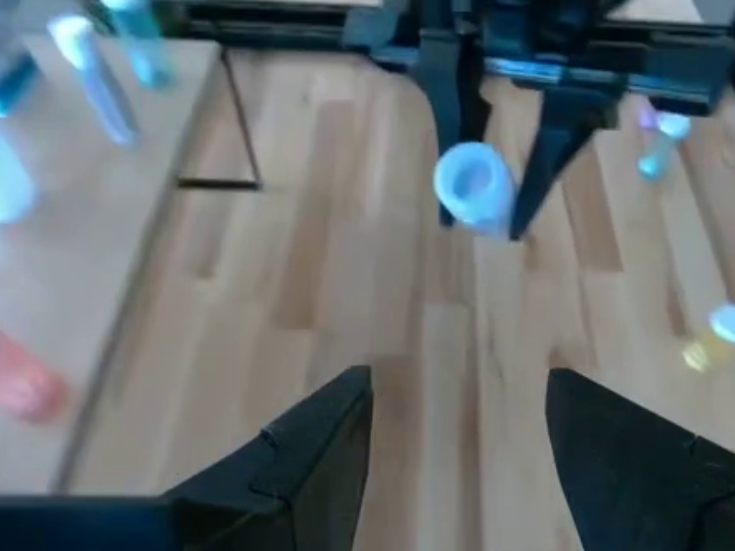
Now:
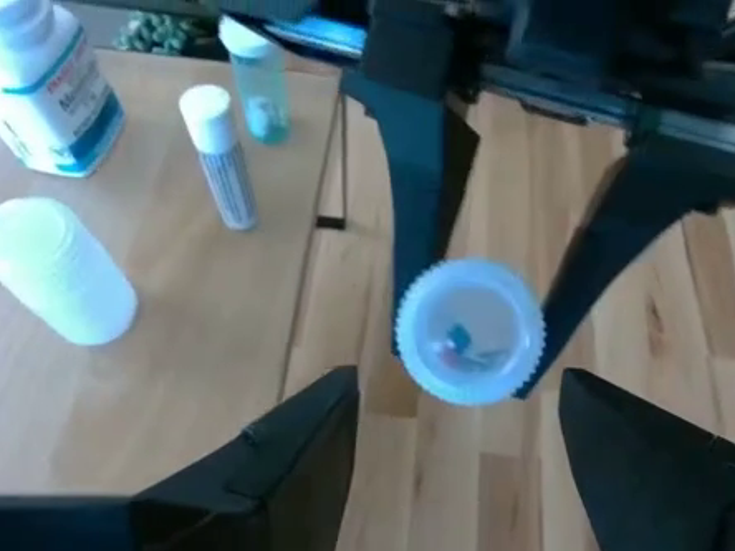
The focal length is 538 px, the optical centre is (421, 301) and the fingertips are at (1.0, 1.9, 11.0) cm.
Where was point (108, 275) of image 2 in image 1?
[8, 161]
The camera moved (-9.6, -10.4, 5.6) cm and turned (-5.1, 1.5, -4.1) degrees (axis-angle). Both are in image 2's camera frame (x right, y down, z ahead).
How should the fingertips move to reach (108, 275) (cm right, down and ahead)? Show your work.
In image 1: (8, 161)
Lens distortion: small
Corrected for the turn = (8, 161) rotated by (5.1, -1.5, 4.1) degrees = (-15, 73)
Disparity in y = 73 − 275 = -202 px
Pixels from centre = 73 − 301 = -228 px
Depth = (focal length × move down − pixels from centre × move ahead) / disparity = (538 × (-10.4) − (-228) × 5.6) / (-202) = (-5595.2 − (-1276.8)) / (-202) = -4318.4 / (-202) = 21.4 cm
Right of the camera ≈ -12.6 cm
Down from the camera ≈ -1.0 cm
Offset = (right, down, depth) − fingertips = (-12.6, -1.0, 21.4) − (1.0, 1.9, 11.0) = (-13.6, -2.9, 10.4) cm
Is that point where the fingertips would close? no
